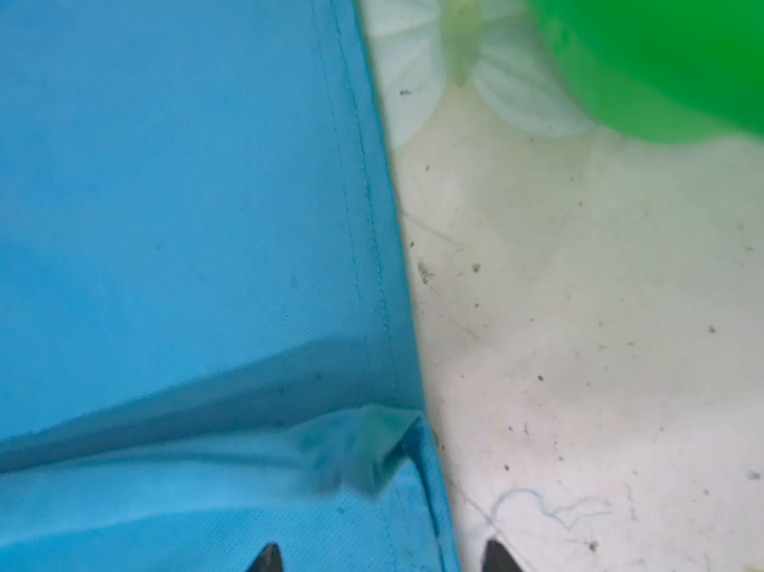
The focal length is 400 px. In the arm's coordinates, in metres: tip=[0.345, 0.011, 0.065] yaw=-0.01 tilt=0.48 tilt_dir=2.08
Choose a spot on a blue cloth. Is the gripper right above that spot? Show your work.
Blue cloth: at (119, 327)
Going straight down, the gripper lands at: (411, 483)
Error right in the image ~ -0.120 m
Error up in the image ~ 0.052 m
Image right, in the arm's axes = (cos(yaw), sin(yaw)) = (cos(-0.01), sin(-0.01)) = (1.000, -0.010)
Image up, in the arm's axes = (-sin(yaw), cos(yaw)) = (0.010, 1.000)
Move = error right * image right + error up * image up = -0.120 * (1.000, -0.010) + 0.052 * (0.010, 1.000) = (-0.119, 0.053) m
Target = tip + move = (0.345, 0.011) + (-0.119, 0.053) = (0.226, 0.064) m
Distance to move = sqrt((-0.119)**2 + 0.053**2) = 0.130 m
Lined up (within 0.02 m)? 0.130 >= 0.02, so no
